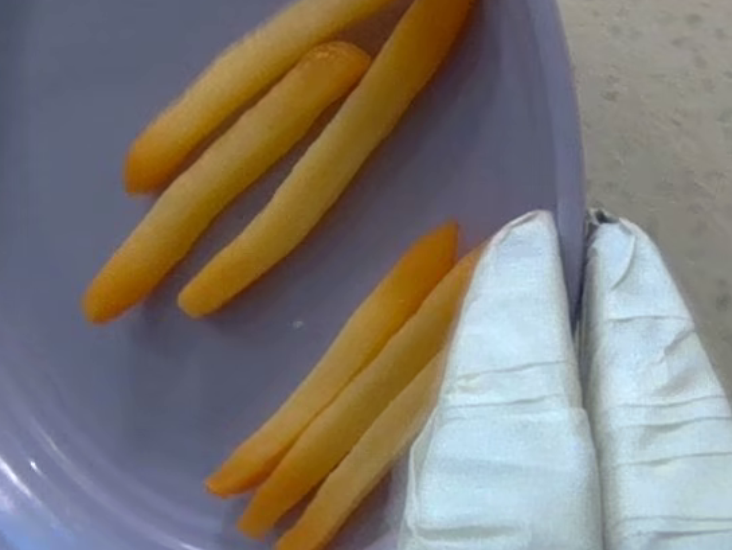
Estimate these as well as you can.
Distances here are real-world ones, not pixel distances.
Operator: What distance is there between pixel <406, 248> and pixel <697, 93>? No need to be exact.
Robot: About 8 centimetres apart.
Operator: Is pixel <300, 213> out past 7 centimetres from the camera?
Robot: yes
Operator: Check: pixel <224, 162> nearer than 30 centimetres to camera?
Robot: yes
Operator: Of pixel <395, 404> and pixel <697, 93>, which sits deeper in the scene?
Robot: The more distant is pixel <697, 93>.
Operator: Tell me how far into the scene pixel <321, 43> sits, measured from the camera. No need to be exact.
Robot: Around 17 centimetres.
